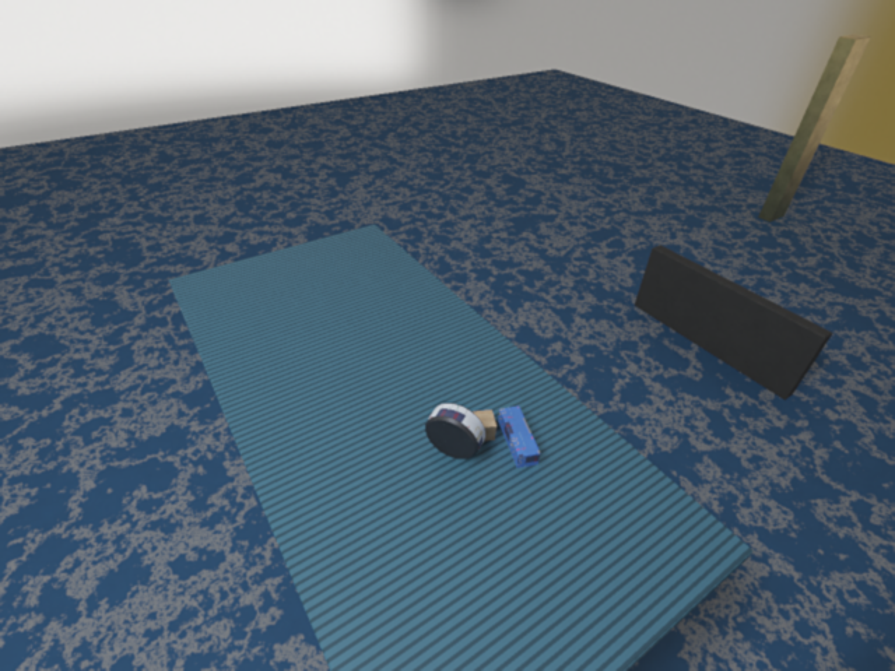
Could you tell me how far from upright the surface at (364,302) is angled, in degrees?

90

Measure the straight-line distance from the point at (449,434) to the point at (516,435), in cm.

11

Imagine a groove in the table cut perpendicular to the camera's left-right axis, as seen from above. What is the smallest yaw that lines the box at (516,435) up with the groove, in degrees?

14

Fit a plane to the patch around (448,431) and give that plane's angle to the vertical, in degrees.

0

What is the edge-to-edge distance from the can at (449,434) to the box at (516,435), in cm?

4

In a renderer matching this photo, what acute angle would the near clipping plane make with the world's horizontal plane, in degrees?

51

